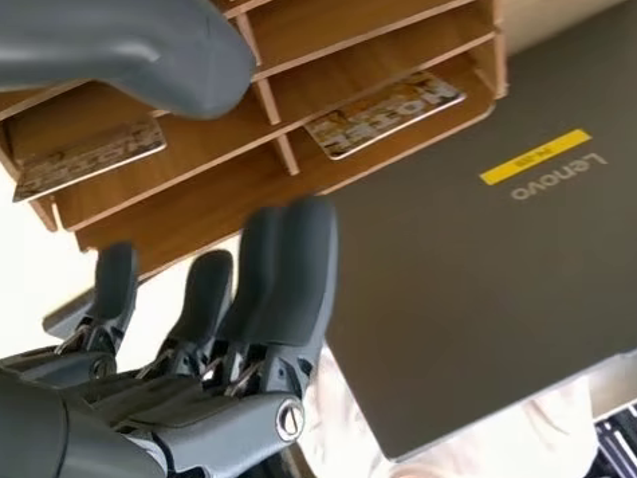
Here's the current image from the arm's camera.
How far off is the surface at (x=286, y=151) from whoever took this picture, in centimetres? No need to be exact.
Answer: The distance between the lens and the surface at (x=286, y=151) is 26 centimetres.
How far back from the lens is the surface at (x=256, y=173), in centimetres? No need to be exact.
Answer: In this image, the depth of the surface at (x=256, y=173) is roughly 27 centimetres.
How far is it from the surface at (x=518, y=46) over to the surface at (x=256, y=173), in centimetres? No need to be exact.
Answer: From the surface at (x=518, y=46) to the surface at (x=256, y=173) it is 28 centimetres.
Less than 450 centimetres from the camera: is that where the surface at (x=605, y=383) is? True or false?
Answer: true
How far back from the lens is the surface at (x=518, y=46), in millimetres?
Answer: The range from the camera to the surface at (x=518, y=46) is 461 millimetres.
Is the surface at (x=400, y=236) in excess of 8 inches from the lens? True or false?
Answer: true
